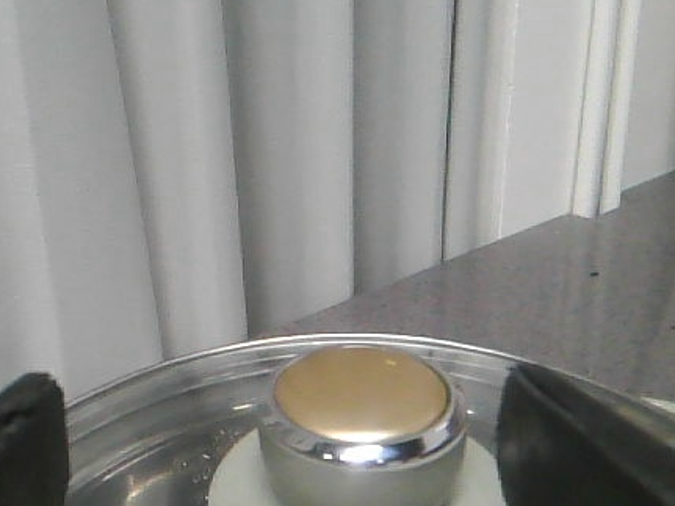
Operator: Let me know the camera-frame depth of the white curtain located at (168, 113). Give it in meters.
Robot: 0.506 m
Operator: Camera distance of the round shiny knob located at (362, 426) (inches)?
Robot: 6.3 in
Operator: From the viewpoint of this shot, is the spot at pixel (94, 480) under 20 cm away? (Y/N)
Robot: N
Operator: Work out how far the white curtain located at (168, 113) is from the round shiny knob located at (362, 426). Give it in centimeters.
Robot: 38.7 cm
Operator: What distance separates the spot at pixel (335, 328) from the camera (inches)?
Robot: 23.4 in
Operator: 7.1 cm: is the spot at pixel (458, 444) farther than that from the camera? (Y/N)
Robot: Y
